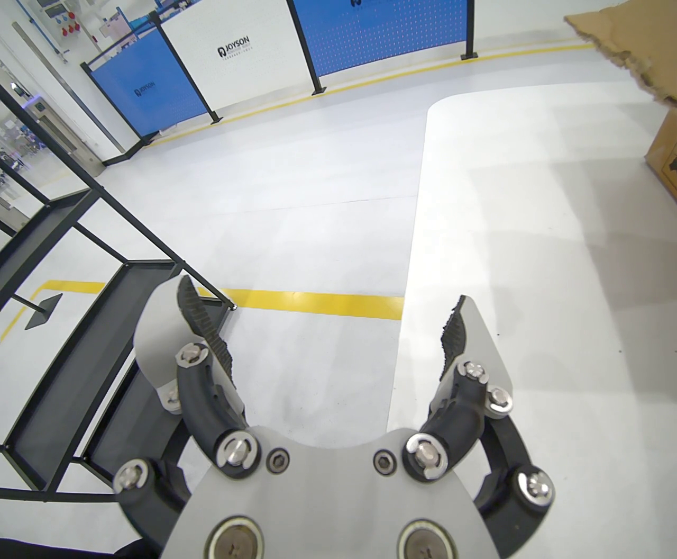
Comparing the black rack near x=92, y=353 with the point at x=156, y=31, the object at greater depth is the point at x=156, y=31.
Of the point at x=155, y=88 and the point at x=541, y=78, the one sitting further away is the point at x=155, y=88.
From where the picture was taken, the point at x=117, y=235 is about 6.3 ft away.
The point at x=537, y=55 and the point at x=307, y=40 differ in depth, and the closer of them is the point at x=537, y=55.
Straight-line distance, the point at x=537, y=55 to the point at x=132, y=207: 11.6 ft.
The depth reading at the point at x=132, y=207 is 7.2 ft.
